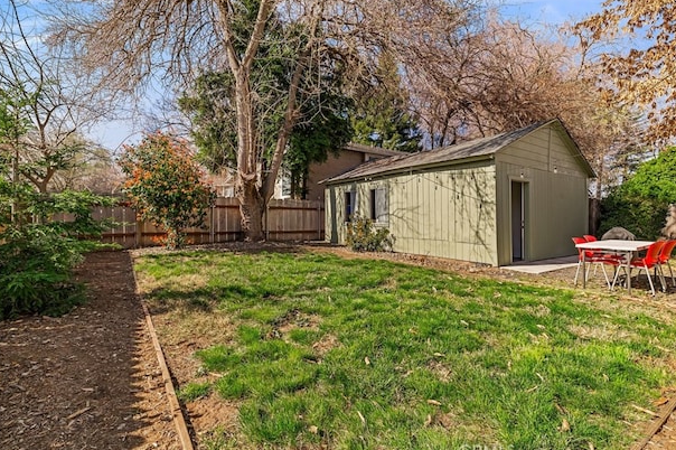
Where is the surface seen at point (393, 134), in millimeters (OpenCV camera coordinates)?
(4044, -6584, 26611)

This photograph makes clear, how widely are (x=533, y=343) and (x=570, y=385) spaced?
0.87 m

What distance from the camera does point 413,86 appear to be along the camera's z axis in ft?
33.7

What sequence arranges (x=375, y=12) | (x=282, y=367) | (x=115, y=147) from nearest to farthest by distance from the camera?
(x=282, y=367)
(x=375, y=12)
(x=115, y=147)

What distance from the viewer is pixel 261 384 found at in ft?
9.46

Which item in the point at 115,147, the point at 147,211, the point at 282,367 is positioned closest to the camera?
the point at 282,367

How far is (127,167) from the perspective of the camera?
10.2m

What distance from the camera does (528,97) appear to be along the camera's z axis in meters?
13.7

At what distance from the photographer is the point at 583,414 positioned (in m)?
2.42

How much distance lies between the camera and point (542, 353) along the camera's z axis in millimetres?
3334

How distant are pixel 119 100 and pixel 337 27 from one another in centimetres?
628

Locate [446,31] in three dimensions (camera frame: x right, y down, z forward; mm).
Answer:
(2661, -4760, 8954)

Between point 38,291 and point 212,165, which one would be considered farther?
point 212,165

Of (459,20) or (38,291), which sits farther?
(459,20)

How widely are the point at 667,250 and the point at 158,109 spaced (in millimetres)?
15974

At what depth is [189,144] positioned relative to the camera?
15748 millimetres

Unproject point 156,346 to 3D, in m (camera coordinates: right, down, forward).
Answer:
(-1.87, 1.24, 3.77)

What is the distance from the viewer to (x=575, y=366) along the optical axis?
121 inches

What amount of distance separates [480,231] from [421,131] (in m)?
18.4

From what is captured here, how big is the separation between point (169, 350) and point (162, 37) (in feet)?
30.4

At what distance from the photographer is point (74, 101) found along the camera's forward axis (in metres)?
10.3

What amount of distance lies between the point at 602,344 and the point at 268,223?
11987 mm

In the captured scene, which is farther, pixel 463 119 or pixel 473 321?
pixel 463 119
